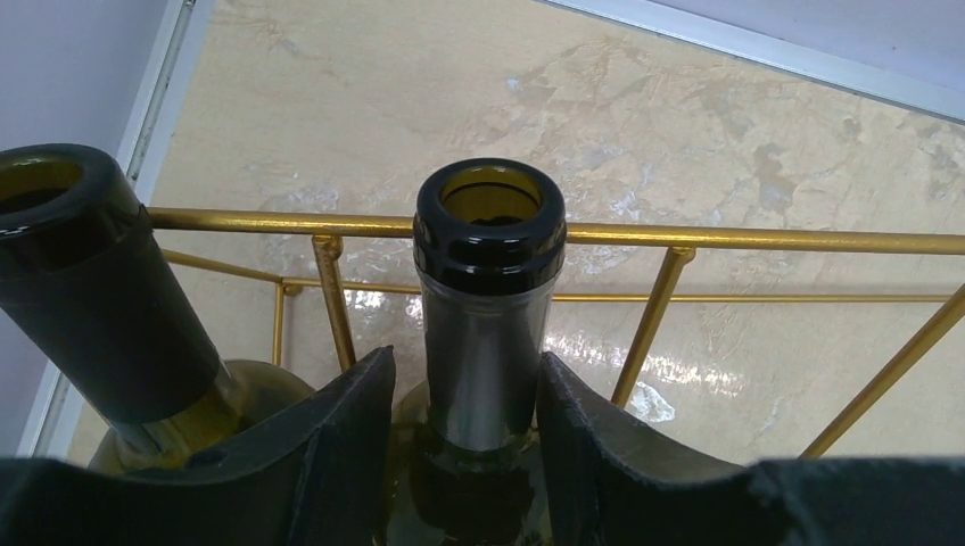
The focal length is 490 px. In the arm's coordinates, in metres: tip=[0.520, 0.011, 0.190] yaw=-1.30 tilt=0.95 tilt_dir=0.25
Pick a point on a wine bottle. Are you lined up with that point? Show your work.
Wine bottle: pixel (489, 283)
Where the gripper would land if lowered straight down: (463, 357)
Offset right in the image ≈ 0.006 m
Offset up in the image ≈ 0.017 m
Image right, in the arm's axes = (cos(yaw), sin(yaw)) = (cos(-1.30), sin(-1.30)) = (0.267, -0.964)
Image up, in the arm's axes = (-sin(yaw), cos(yaw)) = (0.964, 0.267)
Move = offset right · image right + offset up · image up = 0.006 · (0.267, -0.964) + 0.017 · (0.964, 0.267) = (0.018, -0.001) m
Goal = tip + move = (0.520, 0.011) + (0.018, -0.001) = (0.538, 0.010) m
Distance to move = √(0.018² + (-0.001)²) = 0.018 m
Lined up (within 0.02 m)? 0.018 < 0.02, so yes
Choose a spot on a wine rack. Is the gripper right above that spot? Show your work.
Wine rack: pixel (740, 240)
Where the gripper would land if lowered straight down: (463, 357)
Offset right in the image ≈ 0.066 m
Offset up in the image ≈ 0.031 m
Image right, in the arm's axes = (cos(yaw), sin(yaw)) = (cos(-1.30), sin(-1.30)) = (0.267, -0.964)
Image up, in the arm's axes = (-sin(yaw), cos(yaw)) = (0.964, 0.267)
Move = offset right · image right + offset up · image up = 0.066 · (0.267, -0.964) + 0.031 · (0.964, 0.267) = (0.048, -0.055) m
Goal = tip + move = (0.520, 0.011) + (0.048, -0.055) = (0.568, -0.044) m
Distance to move = √(0.048² + (-0.055)²) = 0.073 m
Lined up (within 0.02 m)? 0.073 ≥ 0.02, so no
